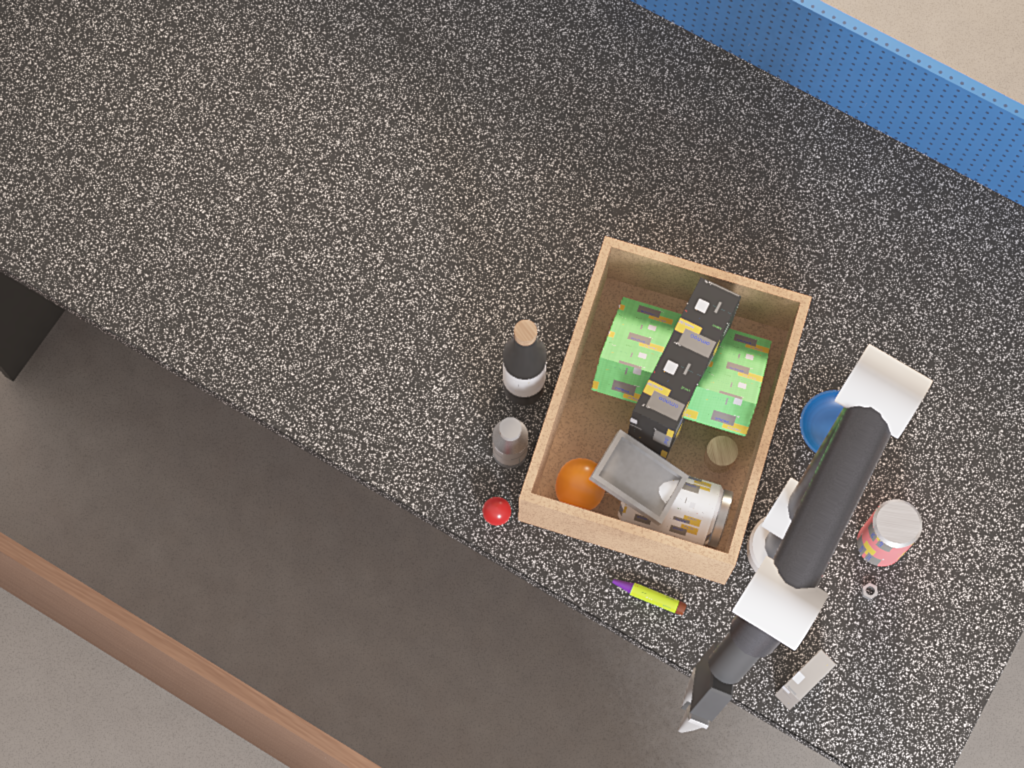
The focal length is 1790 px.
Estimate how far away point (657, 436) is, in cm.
244.8
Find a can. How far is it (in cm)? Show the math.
Position in the image: (889, 532)
Edge pixels: (872, 516), (906, 550)
Size in the image = sqrt((906 - 872)**2 + (550 - 516)**2) = 48 px
True size ~ 6.3 cm
Distance from the camera = focal length * true size / size in the image = 1790 * 6.3 / 48 = 234.9 cm
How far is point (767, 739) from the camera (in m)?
3.32
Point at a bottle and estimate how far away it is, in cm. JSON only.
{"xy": [510, 443], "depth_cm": 244.5}
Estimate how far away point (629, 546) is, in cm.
245.0
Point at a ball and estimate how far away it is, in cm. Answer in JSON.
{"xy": [496, 511], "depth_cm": 247.4}
